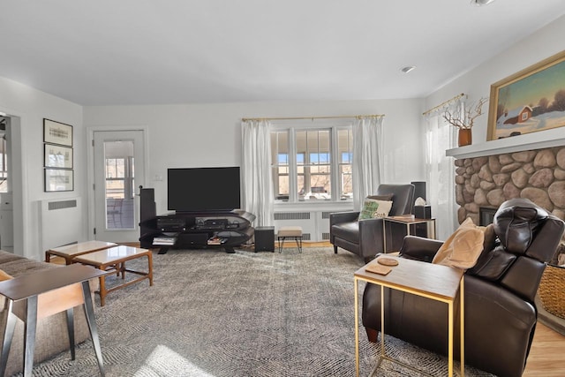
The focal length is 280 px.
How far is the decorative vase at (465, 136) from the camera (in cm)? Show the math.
Opposite edges: (464, 128), (464, 146)
Physical size: about 21.7 cm
Apparent size = 146 - 128 = 18 px
Distance from the camera = focal length * physical size / apparent size = 280 * 21.7 / 18 = 337.6 cm
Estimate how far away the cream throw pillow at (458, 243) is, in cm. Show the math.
Opposite edges: (469, 217), (439, 264)
Physical size: about 29.8 cm
Apparent size = sqrt((469 - 439)^2 + (264 - 217)^2) = 56 px
Distance from the camera = focal length * physical size / apparent size = 280 * 29.8 / 56 = 149.0 cm
